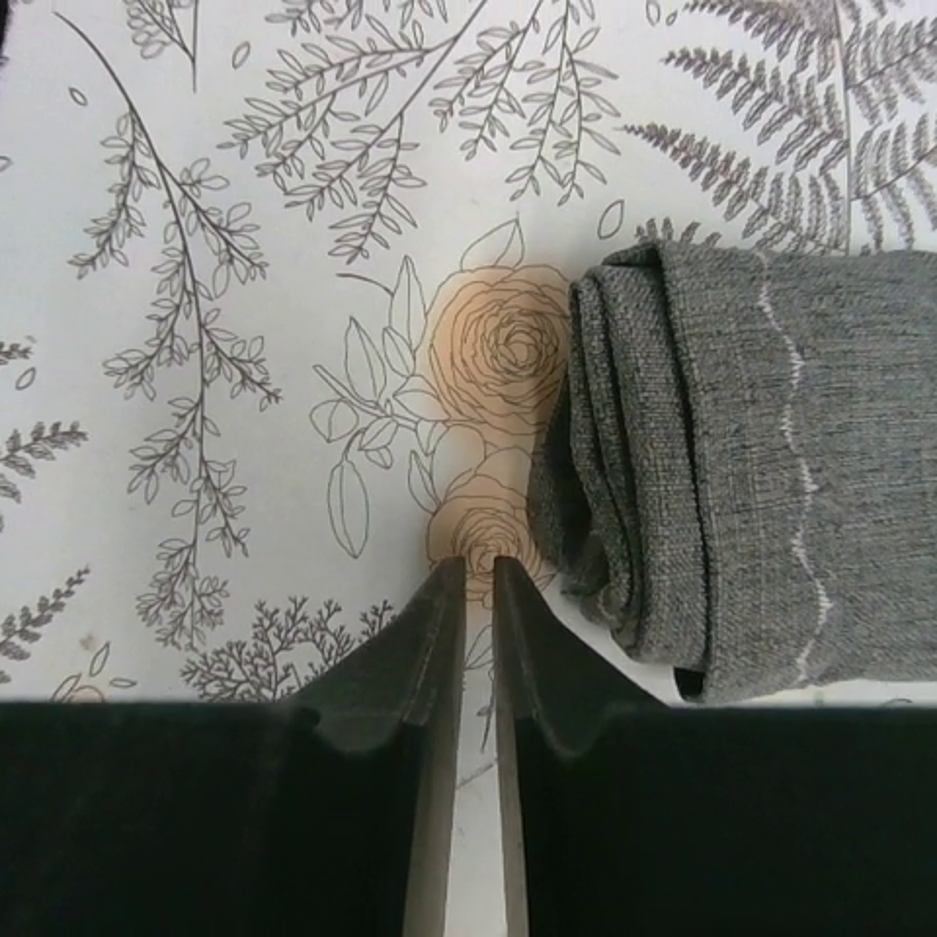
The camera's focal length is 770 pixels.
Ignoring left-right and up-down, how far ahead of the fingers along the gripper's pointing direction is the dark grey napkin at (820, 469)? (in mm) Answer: 9
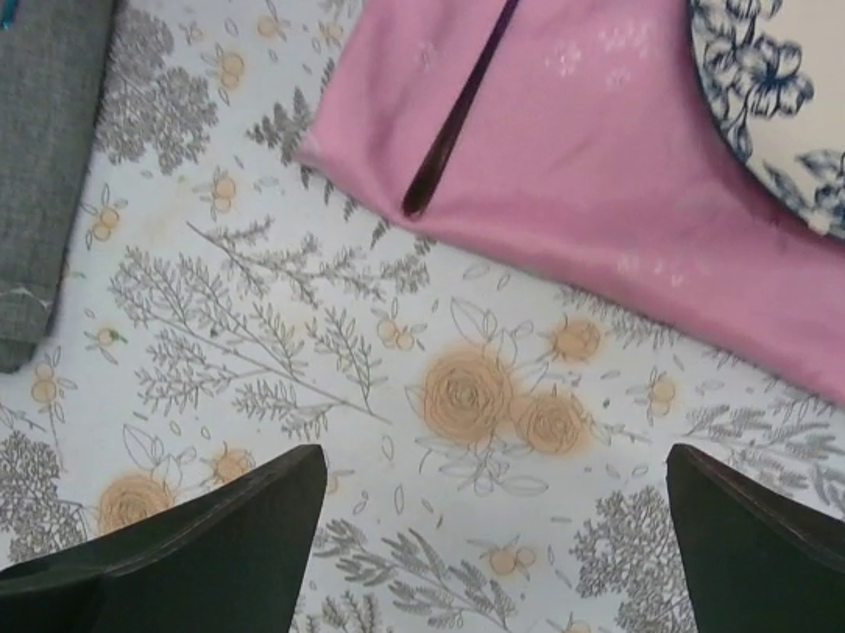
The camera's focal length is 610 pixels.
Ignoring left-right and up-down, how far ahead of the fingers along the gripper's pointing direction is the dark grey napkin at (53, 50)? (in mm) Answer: 209
